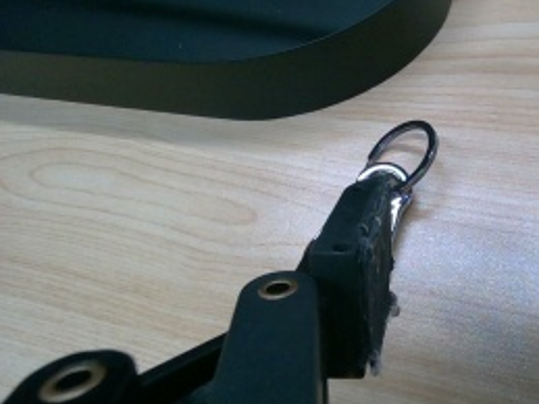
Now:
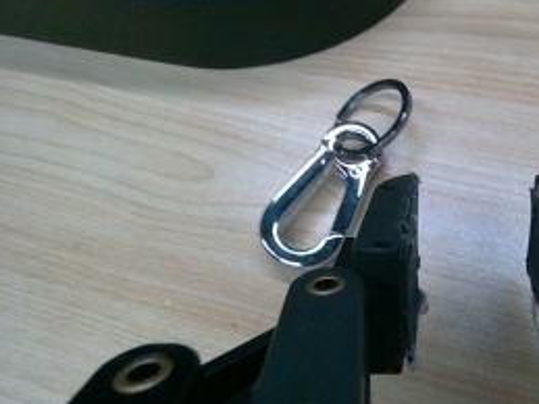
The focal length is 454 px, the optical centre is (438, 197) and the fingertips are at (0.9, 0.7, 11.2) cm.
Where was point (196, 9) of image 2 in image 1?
[239, 68]
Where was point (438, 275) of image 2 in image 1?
[469, 304]
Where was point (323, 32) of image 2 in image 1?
[353, 80]
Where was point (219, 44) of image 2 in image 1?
[259, 98]
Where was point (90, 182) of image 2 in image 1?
[147, 229]
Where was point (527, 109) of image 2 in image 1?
out of view
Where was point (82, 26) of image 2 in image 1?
[139, 89]
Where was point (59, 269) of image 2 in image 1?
[122, 311]
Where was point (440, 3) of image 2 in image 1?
[459, 45]
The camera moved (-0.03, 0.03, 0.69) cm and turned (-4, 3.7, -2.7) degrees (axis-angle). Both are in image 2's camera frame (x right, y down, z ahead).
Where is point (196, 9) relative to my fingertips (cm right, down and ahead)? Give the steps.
Match in image 1: (239, 68)
Lens distortion: small
Without the rotation = (239, 68) rotated by (4, -3.7, 2.7) degrees = (205, 18)
Parallax in x = 205 − 196 = 9 px, too small to triangulate
Depth by eye ≈ 14.3 cm
Right of the camera = (x − centre x) × depth / focal length = (196 − 438) × 14.3 / 454 = -7.6 cm
Down from the camera = (y − centre y) × depth / focal length = (9 − 197) × 14.3 / 454 = -5.9 cm
From the fingertips = (right, down, depth) − fingertips = (-7.6, -5.9, 14.3) − (0.9, 0.7, 11.2) = (-8.5, -6.6, 3.1) cm
If I closed now, would that point be between the fingertips? no
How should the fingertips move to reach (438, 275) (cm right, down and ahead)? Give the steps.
Match in image 1: (469, 304)
Lens distortion: small
Without the rotation = (469, 304) rotated by (4, -3.7, 2.7) degrees = (435, 271)
Parallax in y = 271 − 275 = -4 px, too small to triangulate
Depth by eye ≈ 12.4 cm
Right of the camera = (x − centre x) × depth / focal length = (438 − 438) × 12.4 / 454 = 0.0 cm
Down from the camera = (y − centre y) × depth / focal length = (275 − 197) × 12.4 / 454 = 2.1 cm
From the fingertips = (right, down, depth) − fingertips = (0.0, 2.1, 12.4) − (0.9, 0.7, 11.2) = (-0.9, 1.4, 1.2) cm
If I closed now, would that point be between the fingertips? maybe
